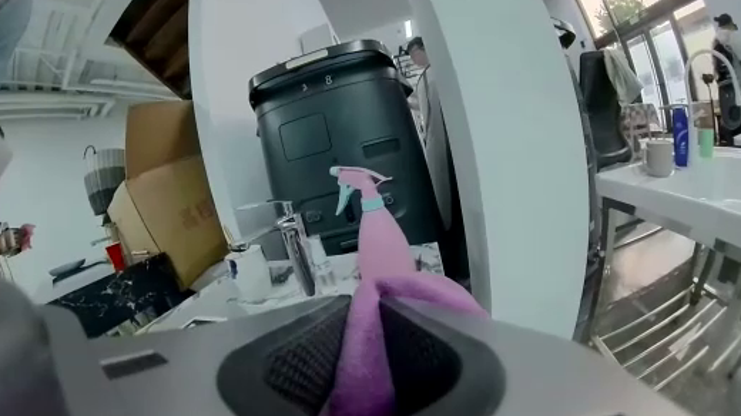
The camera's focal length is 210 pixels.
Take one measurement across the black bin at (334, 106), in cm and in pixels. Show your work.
True size ~ 51.4 cm
Opposite edges: (266, 169), (418, 136)
Size in the image = sqrt((418 - 266)**2 + (169 - 136)**2) = 156 px
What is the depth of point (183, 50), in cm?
147.6
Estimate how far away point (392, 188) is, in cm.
64.6
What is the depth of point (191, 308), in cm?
29.5
